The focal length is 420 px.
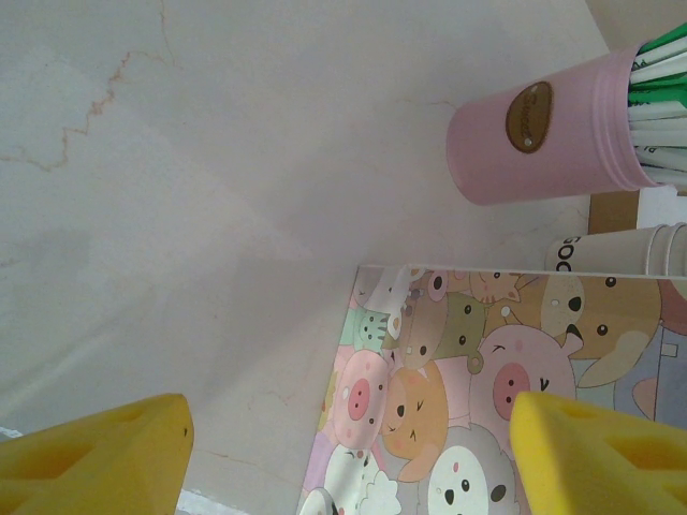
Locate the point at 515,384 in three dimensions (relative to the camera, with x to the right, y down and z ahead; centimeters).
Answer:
(8.2, 6.1, 20.1)

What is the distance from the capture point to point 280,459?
0.308 m

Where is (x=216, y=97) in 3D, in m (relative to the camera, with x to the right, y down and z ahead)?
(-0.085, -0.106, 0.278)

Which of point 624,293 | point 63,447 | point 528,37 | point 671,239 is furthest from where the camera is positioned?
point 528,37

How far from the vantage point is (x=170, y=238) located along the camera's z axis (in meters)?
0.264

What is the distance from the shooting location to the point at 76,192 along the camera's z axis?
9.27 inches

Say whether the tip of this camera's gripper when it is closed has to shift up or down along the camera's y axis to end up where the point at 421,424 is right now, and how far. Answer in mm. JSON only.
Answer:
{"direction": "down", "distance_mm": 62}

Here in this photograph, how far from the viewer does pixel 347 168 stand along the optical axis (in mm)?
337

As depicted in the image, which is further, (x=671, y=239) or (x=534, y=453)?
(x=671, y=239)

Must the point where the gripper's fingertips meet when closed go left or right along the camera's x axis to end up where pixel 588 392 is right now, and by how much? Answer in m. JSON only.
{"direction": "right", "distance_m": 0.100}

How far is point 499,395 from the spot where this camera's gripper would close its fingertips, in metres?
0.139

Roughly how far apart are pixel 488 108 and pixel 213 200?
248 millimetres

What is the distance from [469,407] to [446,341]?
0.040 metres

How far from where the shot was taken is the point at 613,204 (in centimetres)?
53.1

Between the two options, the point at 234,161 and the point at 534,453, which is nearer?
the point at 534,453

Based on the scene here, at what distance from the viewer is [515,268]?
1.519 ft

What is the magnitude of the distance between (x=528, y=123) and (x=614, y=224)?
11.25 inches

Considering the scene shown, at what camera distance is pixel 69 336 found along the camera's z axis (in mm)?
234

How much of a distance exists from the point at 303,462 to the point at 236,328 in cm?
11.9

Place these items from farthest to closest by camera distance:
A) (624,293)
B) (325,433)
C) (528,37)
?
1. (528,37)
2. (325,433)
3. (624,293)

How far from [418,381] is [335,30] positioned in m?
0.268

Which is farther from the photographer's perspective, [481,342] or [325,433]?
[325,433]

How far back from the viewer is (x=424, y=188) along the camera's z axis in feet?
1.261

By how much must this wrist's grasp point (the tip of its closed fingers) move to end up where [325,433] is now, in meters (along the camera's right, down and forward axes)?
(-0.015, 0.097, 0.220)

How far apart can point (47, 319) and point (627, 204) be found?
0.598m

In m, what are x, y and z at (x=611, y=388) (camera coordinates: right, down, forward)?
(0.107, 0.053, 0.167)

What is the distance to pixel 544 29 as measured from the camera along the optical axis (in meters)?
0.488
